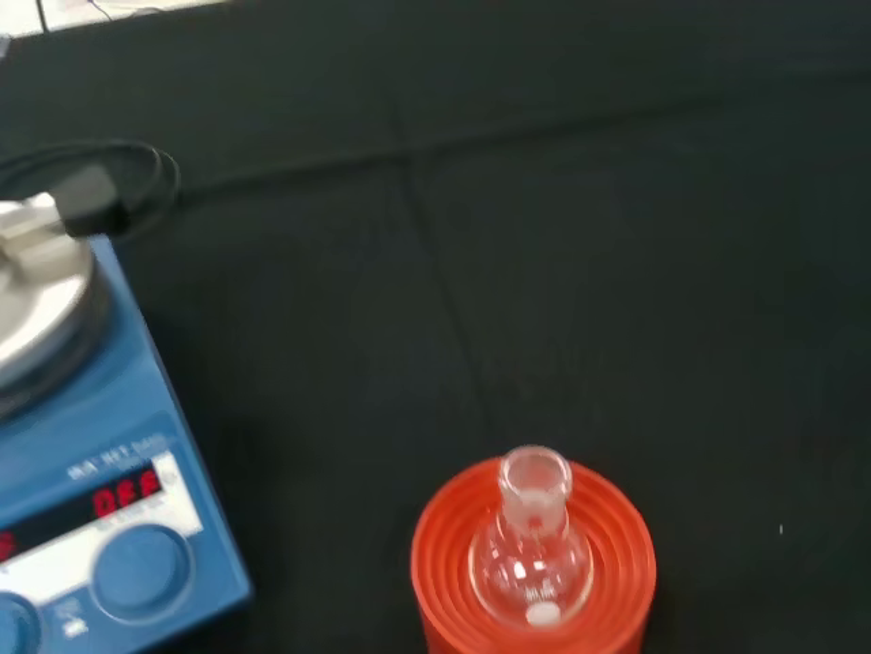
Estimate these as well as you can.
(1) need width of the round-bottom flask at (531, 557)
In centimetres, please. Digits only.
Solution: 4.3
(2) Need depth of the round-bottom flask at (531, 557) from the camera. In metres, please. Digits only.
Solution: 0.310
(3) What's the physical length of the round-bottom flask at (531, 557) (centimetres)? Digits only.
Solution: 6.8
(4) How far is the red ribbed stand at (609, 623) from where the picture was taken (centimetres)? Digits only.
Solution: 30.9
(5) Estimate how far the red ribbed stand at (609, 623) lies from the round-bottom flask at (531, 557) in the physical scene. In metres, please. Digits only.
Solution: 0.037
